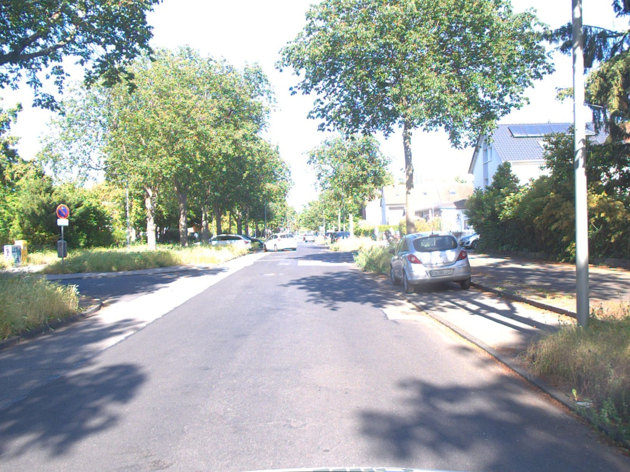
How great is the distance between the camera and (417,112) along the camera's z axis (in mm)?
19397

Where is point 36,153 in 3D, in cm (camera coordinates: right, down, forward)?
(-1509, -424, 3484)

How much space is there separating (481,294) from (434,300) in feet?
4.04

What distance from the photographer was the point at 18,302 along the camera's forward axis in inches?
440

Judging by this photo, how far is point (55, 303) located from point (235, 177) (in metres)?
39.9

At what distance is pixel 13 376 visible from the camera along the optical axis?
25.0 feet

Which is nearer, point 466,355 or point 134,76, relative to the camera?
point 466,355

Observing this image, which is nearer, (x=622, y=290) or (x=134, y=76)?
(x=622, y=290)

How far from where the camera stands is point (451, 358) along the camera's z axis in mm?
7938

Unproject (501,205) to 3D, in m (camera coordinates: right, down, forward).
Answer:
(8.84, -1.38, 29.90)

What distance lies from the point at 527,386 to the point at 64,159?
1123 inches

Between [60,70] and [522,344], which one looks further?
[60,70]

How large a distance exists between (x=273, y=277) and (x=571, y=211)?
10.1m

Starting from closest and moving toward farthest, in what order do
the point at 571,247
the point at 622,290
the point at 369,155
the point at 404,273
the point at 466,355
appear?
the point at 466,355 < the point at 622,290 < the point at 404,273 < the point at 571,247 < the point at 369,155

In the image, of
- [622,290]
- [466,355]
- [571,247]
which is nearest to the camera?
[466,355]

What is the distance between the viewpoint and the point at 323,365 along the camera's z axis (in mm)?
7367

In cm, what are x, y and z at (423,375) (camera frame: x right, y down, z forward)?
(120, 147, 700)

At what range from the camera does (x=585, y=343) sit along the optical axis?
21.1ft

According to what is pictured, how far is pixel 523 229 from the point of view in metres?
27.6

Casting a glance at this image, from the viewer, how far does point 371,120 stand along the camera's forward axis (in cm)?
2458

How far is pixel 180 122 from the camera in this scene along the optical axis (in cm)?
2971

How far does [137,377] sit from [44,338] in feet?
13.9

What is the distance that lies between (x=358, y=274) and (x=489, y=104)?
799 centimetres
